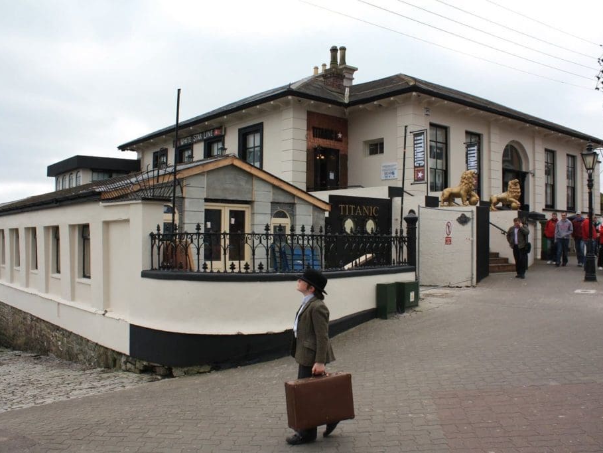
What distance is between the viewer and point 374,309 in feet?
34.2

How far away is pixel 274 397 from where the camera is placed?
6.65 metres

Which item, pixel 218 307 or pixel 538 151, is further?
pixel 538 151

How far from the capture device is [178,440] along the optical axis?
5435 millimetres

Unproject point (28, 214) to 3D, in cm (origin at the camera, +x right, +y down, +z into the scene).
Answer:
(-747, -34, 1457)

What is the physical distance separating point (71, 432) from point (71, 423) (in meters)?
0.40

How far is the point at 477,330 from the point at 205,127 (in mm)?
17984

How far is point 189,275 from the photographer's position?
27.1ft

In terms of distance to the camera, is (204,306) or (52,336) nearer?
(204,306)

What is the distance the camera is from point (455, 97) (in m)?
19.8

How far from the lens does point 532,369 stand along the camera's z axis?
680 centimetres

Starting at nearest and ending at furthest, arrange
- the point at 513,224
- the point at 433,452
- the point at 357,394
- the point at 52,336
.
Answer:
1. the point at 433,452
2. the point at 357,394
3. the point at 52,336
4. the point at 513,224

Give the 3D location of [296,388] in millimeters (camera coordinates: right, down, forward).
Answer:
(-48, 1454, 4782)

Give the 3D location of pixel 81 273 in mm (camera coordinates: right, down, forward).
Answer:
(-4780, 1015, 11565)

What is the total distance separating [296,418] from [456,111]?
18031mm

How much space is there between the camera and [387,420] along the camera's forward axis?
5506 mm

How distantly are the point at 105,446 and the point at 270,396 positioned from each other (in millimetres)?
2070

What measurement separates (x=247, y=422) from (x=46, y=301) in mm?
9222

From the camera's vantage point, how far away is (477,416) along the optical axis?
5.39m

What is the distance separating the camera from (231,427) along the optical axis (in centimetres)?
566

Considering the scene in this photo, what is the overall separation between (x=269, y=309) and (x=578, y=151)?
2621cm

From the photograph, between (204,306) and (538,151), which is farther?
(538,151)

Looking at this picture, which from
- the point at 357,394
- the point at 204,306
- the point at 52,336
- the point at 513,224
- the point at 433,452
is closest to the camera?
the point at 433,452
